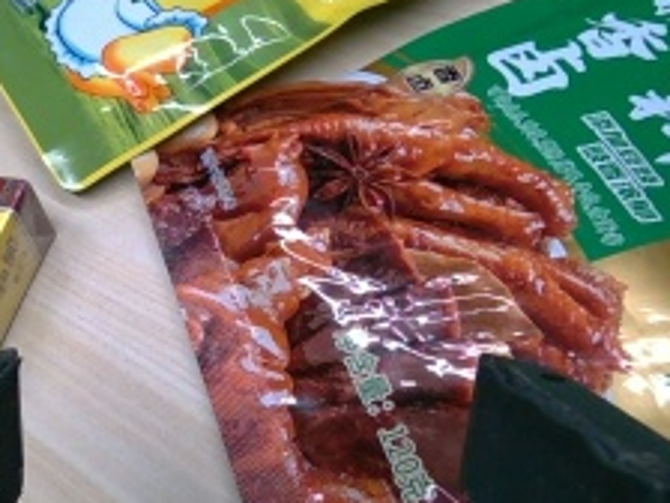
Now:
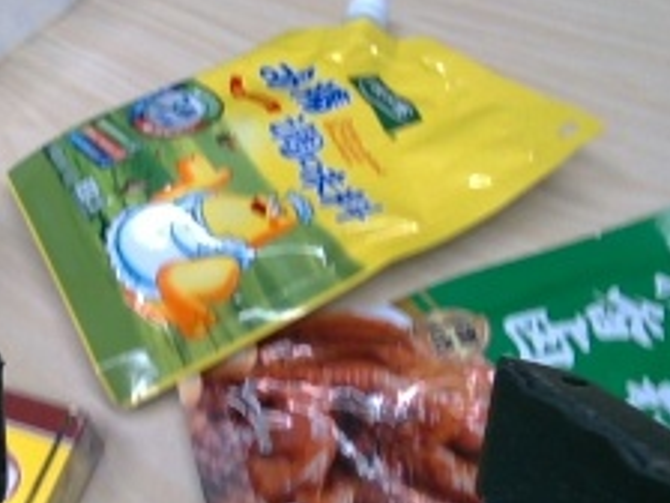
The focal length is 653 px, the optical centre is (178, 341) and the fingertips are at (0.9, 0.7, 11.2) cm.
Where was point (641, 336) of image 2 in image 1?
[642, 51]
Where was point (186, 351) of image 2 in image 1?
[139, 126]
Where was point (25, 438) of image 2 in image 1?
out of view
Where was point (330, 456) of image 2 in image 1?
[301, 202]
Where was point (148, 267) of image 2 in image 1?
[92, 47]
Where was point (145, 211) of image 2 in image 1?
out of view
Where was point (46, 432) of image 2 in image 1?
out of view
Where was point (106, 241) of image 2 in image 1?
[46, 29]
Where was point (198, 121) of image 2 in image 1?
out of view
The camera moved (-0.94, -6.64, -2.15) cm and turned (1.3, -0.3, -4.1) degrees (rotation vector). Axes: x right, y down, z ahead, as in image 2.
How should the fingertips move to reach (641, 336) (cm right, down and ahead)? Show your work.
Match in image 1: (642, 51)
Lens distortion: small
With the camera's turn undone = (642, 51) rotated by (-1.3, 0.3, 4.1) degrees = (662, 101)
Parallax in y = 101 - 336 = -235 px
Pixels from centre = 101 - 341 = -240 px
Depth = (focal length * move down - pixels from centre * move ahead) / parallax = (653 * (-6.64) - (-240) * (-2.15)) / (-235) = (-4335.92 - 516) / (-235) = -4851.92 / (-235) = 20.6 cm
Right of the camera = (x - centre x) * depth / focal length = (641 - 178) * 20.6 / 653 = 14.6 cm
Down from the camera = (y - centre y) * depth / focal length = (336 - 341) * 20.6 / 653 = -0.2 cm
Offset = (right, down, depth) - fingertips = (14.6, -0.2, 20.6) - (0.9, 0.7, 11.2) = (13.7, -0.9, 9.4) cm
Would closing now pinch that exact spot? no
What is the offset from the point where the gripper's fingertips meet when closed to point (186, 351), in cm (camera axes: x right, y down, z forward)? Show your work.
Match in image 1: (139, 126)
Lens distortion: small
With the camera's turn undone = (139, 126) rotated by (-1.3, 0.3, 4.1) degrees = (158, 140)
Parallax in y = 140 - 351 = -211 px
Pixels from centre = 140 - 341 = -201 px
Depth = (focal length * move down - pixels from centre * move ahead) / parallax = (653 * (-6.64) - (-201) * (-2.15)) / (-211) = (-4335.92 - 432.15) / (-211) = -4768.07 / (-211) = 22.6 cm
Right of the camera = (x - centre x) * depth / focal length = (186 - 178) * 22.6 / 653 = 0.3 cm
Down from the camera = (y - centre y) * depth / focal length = (351 - 341) * 22.6 / 653 = 0.3 cm
Offset = (right, down, depth) - fingertips = (0.3, 0.3, 22.6) - (0.9, 0.7, 11.2) = (-0.6, -0.4, 11.4) cm
Would closing now pinch that exact spot? no
